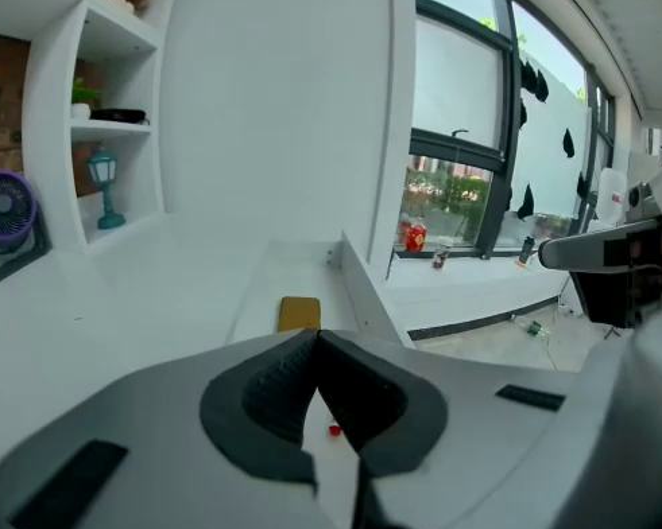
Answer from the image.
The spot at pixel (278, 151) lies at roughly 57.8 centimetres from the camera.
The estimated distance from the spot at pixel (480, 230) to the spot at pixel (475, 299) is 53.0 centimetres.
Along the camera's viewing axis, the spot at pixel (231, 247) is 36.8 centimetres out.
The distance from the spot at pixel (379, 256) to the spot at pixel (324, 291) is 43.2 centimetres.
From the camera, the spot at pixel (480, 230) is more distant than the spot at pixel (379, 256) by 43.8 centimetres.
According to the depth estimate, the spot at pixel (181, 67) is 35.5 centimetres from the camera.
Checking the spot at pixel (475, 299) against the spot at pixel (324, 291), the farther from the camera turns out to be the spot at pixel (475, 299).
